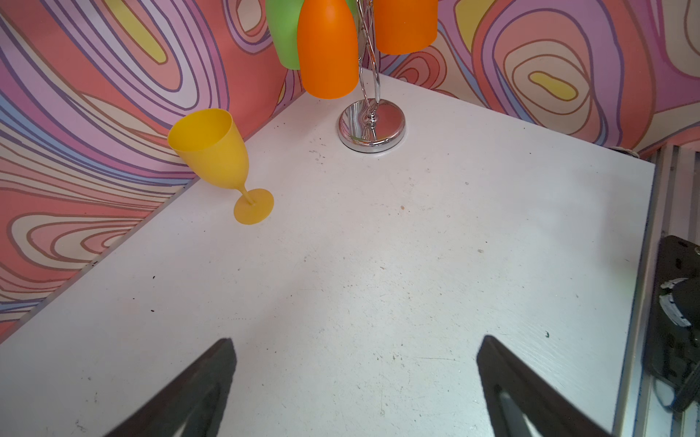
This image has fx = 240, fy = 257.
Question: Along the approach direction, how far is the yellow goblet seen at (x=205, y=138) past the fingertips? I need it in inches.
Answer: 12.0 in in the pointing direction.

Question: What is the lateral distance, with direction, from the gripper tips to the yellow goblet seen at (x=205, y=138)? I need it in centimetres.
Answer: 20.9 cm left to line up with the yellow goblet seen at (x=205, y=138).

